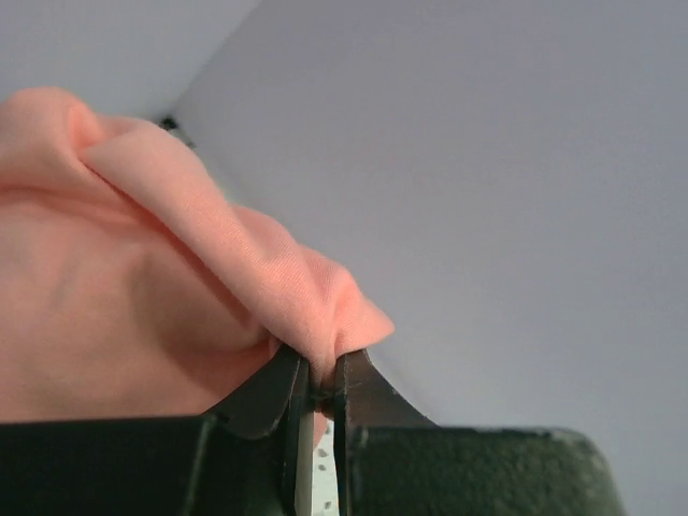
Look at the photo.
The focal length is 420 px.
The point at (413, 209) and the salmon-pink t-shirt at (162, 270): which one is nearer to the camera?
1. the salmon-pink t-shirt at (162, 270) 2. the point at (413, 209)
1

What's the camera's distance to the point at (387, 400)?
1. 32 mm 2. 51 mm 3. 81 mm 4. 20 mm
3

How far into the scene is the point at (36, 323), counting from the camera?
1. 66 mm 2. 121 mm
2

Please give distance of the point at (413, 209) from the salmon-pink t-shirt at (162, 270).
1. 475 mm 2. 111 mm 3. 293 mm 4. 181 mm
1

